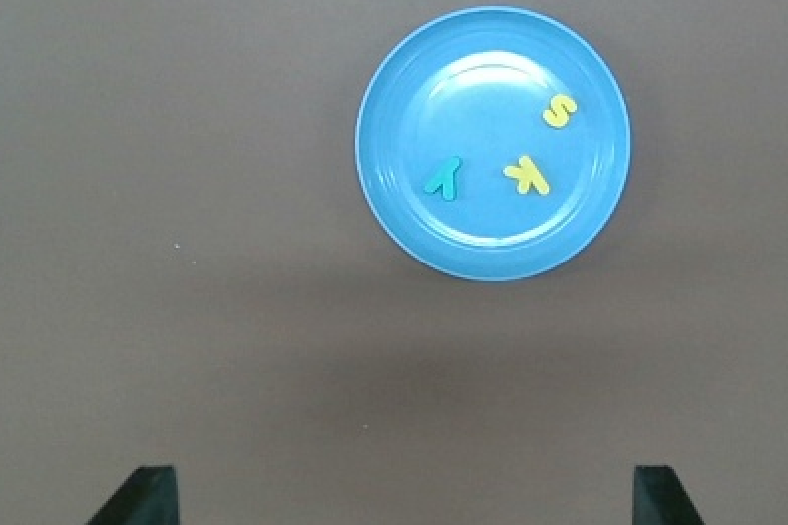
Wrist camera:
The blue plate near (493,146) is positioned to the gripper's right.
The fingertips would come level with the blue plate near (493,146) after a forward move of sixteen inches.
In this camera frame, the fingers aim at the blue plate near (493,146) once they move up.
